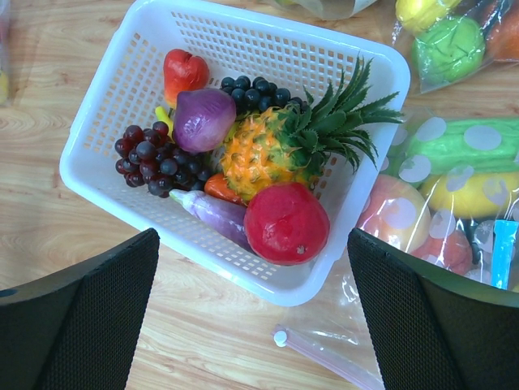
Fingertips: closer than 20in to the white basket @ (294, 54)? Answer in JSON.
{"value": true}
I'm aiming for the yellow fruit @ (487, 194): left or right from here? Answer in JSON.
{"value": "right"}
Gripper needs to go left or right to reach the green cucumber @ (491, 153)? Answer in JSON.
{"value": "right"}
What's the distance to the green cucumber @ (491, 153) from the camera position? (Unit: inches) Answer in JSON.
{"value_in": 9.8}
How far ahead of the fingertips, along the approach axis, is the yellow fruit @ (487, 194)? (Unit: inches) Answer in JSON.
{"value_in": 3.5}
